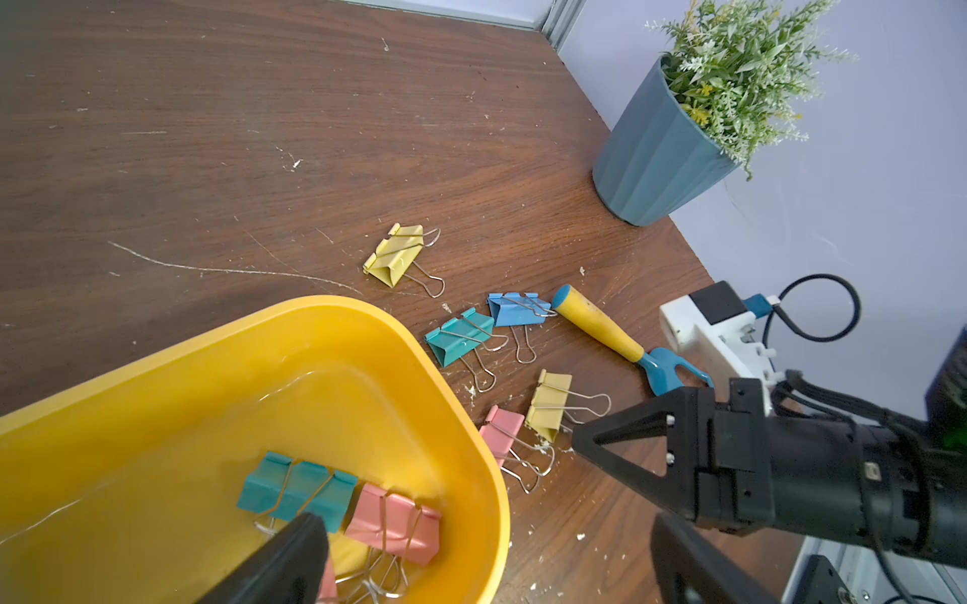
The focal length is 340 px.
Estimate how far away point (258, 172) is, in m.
0.256
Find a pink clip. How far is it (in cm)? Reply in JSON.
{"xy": [411, 523], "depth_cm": 19.7}
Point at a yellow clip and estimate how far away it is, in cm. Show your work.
Pixel: (398, 250)
Edge pixels: (377, 277), (416, 225)
Size in the image = sqrt((416 - 377)**2 + (277 - 225)**2) = 65 px
Physical size ~ 5.3 cm
Distance from the camera = focal length * physical size / size in the image = 340 * 5.3 / 65 = 27.7 cm
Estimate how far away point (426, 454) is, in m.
0.220
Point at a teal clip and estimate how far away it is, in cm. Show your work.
Pixel: (465, 332)
Edge pixels: (452, 318), (471, 350)
Size in the image = sqrt((471 - 452)**2 + (350 - 318)**2) = 37 px
Physical size ~ 2.8 cm
Distance from the camera = focal length * physical size / size in the image = 340 * 2.8 / 37 = 25.7 cm
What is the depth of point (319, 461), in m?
0.199
